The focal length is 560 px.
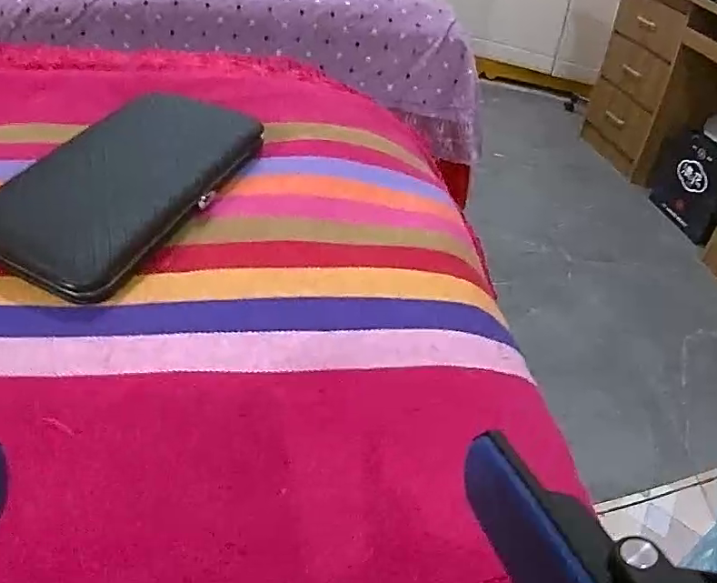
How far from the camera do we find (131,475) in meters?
0.14

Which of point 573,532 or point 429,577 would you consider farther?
point 429,577

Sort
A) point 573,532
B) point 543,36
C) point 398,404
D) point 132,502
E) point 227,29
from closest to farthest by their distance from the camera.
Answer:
point 573,532 < point 132,502 < point 398,404 < point 227,29 < point 543,36

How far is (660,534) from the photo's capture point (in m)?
0.77

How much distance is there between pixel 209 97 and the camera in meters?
0.32

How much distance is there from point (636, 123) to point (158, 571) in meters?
2.15

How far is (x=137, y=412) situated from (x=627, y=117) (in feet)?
7.10

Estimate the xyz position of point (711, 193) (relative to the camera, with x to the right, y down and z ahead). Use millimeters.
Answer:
(1203, -301, 1585)

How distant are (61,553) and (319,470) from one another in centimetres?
7.8

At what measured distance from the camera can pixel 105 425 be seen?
0.15 metres

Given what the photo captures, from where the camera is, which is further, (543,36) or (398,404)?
(543,36)

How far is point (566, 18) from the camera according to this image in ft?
7.73

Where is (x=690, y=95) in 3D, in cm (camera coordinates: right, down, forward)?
(124.1, -66.3, 168.1)

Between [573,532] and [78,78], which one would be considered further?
[78,78]

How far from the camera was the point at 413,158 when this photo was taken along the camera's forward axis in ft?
1.15

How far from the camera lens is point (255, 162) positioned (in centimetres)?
28.7

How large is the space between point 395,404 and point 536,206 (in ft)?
4.80

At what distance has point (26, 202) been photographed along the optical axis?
205 mm

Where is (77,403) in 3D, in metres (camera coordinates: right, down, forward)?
(-0.087, 0.036, 0.158)

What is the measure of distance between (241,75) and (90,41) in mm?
601

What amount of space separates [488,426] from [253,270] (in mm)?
110

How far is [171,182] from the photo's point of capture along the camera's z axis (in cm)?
23.6

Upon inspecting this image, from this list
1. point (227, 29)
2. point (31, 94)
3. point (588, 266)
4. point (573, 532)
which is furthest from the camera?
point (588, 266)
